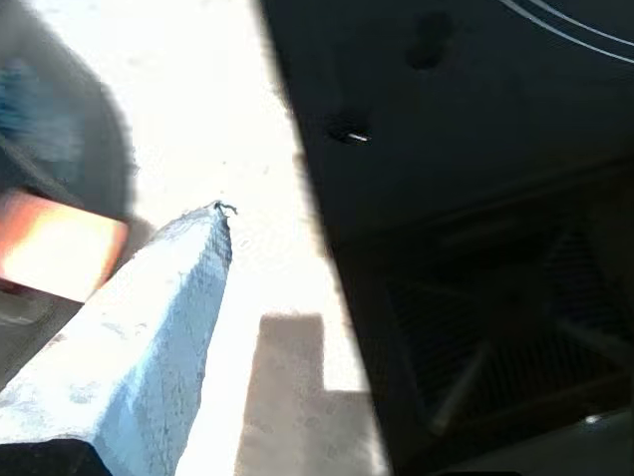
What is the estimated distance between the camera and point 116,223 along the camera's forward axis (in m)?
0.161

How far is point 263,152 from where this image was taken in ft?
0.590

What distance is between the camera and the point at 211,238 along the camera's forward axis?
0.083 m

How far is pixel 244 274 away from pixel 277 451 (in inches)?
1.74

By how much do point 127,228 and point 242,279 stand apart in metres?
0.033

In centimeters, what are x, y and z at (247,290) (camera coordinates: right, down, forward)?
(-1.7, 1.3, 16.5)

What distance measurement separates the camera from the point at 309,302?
0.161 meters

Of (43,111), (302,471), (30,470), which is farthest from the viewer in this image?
(43,111)

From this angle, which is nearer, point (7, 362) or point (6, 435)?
point (6, 435)

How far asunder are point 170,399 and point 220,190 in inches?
4.35

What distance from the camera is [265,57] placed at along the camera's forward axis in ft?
0.624

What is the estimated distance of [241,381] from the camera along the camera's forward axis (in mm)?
156

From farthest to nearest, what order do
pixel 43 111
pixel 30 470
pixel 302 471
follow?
pixel 43 111 > pixel 302 471 > pixel 30 470

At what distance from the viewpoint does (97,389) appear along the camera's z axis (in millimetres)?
61

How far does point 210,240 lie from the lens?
3.28 inches

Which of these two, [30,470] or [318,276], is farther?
[318,276]

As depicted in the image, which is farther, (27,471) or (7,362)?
(7,362)

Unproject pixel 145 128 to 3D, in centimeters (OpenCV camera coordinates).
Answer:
(-4.6, -3.0, 18.8)

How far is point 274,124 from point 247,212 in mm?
27

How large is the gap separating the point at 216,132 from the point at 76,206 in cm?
4.0

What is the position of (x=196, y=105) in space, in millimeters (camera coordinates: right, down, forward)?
(-32, -36, 187)

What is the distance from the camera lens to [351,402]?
0.150 metres
